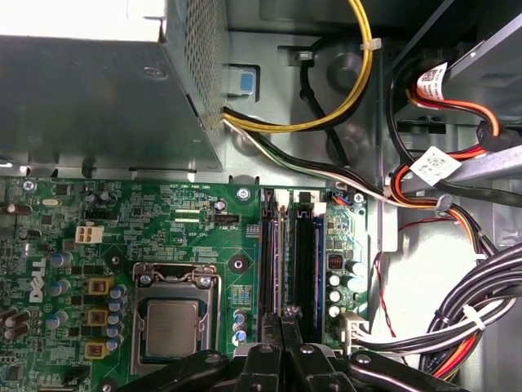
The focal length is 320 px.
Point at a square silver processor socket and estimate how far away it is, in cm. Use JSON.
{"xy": [173, 320], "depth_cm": 19.0}
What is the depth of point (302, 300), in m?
0.186
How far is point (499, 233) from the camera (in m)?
0.162
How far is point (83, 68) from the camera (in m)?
0.075
